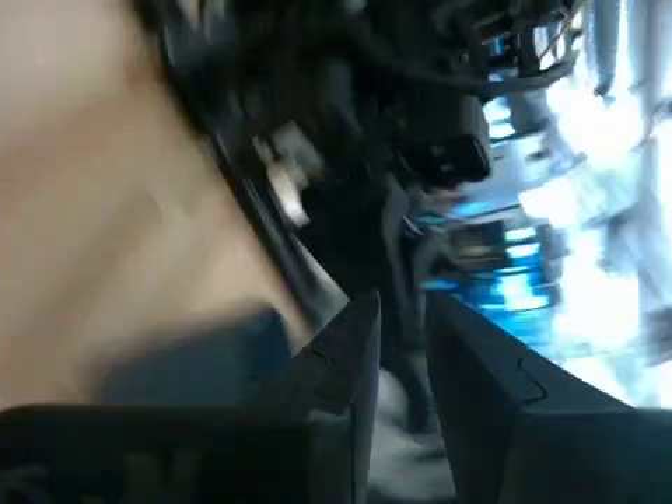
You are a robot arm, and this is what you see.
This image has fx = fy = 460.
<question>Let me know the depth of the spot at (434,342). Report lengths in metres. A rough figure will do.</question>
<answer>about 0.09 metres</answer>
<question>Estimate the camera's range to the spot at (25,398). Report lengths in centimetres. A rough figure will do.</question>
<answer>about 27 centimetres</answer>
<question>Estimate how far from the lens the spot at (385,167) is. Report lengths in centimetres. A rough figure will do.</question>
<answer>about 25 centimetres</answer>
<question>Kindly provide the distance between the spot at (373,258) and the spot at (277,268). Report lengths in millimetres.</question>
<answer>about 411 millimetres</answer>
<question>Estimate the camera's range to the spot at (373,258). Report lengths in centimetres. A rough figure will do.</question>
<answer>about 23 centimetres</answer>
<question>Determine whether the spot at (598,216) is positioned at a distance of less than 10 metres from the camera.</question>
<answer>yes</answer>
